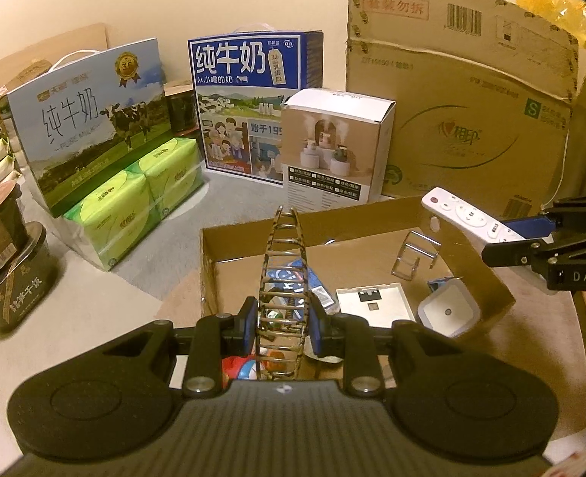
(1) What margin of depth does the open cardboard box near (348, 222) have over the long camouflage-patterned hair clip near (283, 259)? I need it in mm. Answer in JSON.
Solution: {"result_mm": 242}
(2) What margin of depth does the white carton near (337, 145) have over the remote near (462, 216)? I need it in mm. Answer in JSON.
Solution: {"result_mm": 137}
(3) What margin of depth does point (196, 146) have over the white square plate near (374, 302)? I need it in mm. Answer in JSON.
Solution: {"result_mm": 143}
(4) Compared with point (128, 338), is point (417, 51) closer to the camera? Answer in JSON.
Solution: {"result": false}
(5) Estimate the real-world distance between the white square plate near (374, 302) and the long camouflage-patterned hair clip near (283, 259). I need it in mm. Answer in JSON.
Solution: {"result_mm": 224}
(6) For this image, is the camera closer to point (114, 288) or not, when compared with point (147, 187)? Answer in JSON.
Solution: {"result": true}
(7) What's the camera depth reading for the large cardboard box near (473, 123)? I need it in mm. Answer in JSON.
Solution: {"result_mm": 348}
